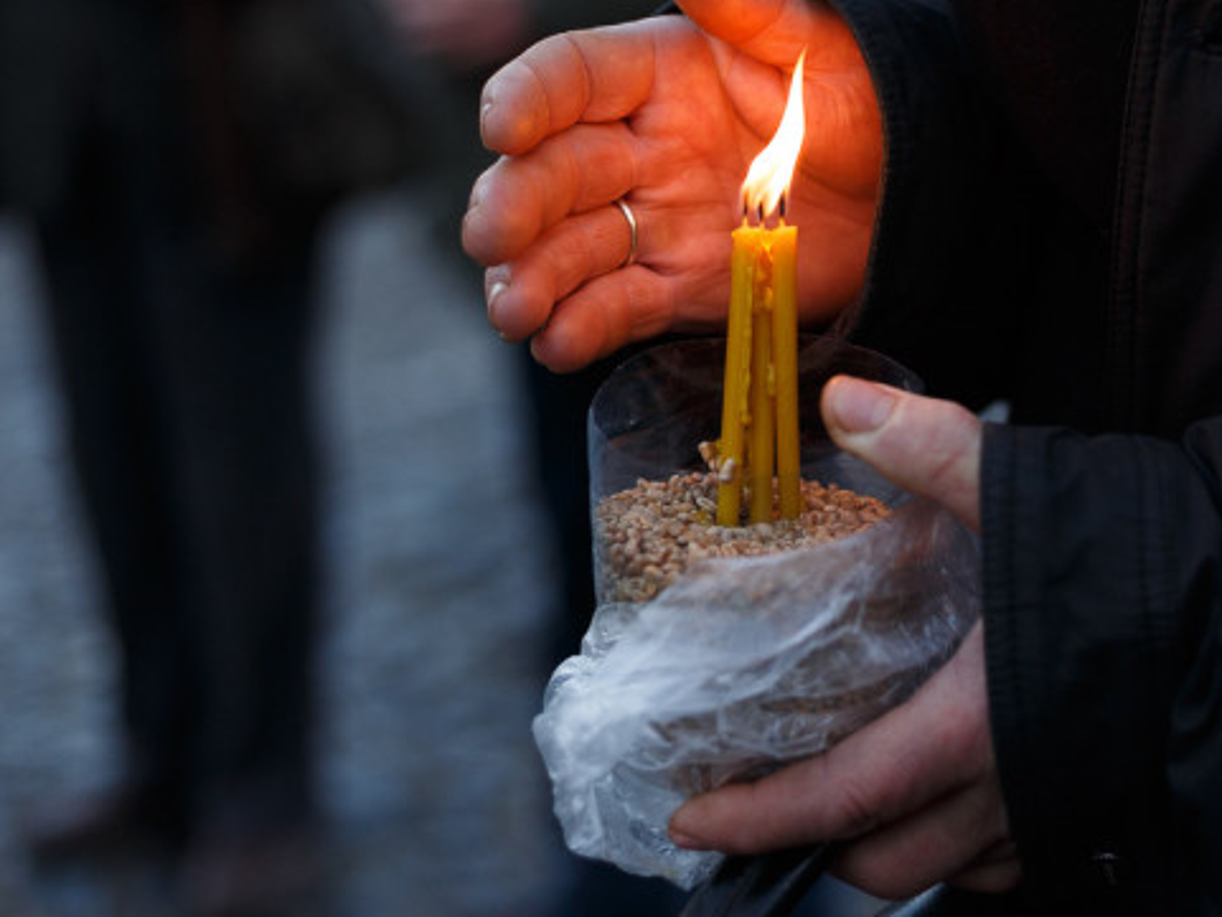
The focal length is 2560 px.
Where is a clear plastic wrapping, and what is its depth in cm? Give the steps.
Location: (738, 633)
Edge pixels: (575, 852), (905, 379)
Span in pixels = √((905 - 575)² + (852 - 379)²) = 577 px
Physical span ≈ 14.6 cm
Distance = focal length × physical span / span in pixels = 2560 × 14.6 / 577 = 64.8 cm
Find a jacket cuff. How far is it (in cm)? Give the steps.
Location: (1081, 654)
Edge pixels: (1070, 430), (1096, 908)
Span in pixels = √((1096 - 1070)² + (908 - 430)²) = 479 px
Physical span ≈ 11.8 cm
Distance = focal length × physical span / span in pixels = 2560 × 11.8 / 479 = 63.1 cm
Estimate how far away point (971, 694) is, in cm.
63.9
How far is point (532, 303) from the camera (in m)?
0.721
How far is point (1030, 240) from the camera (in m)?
0.853
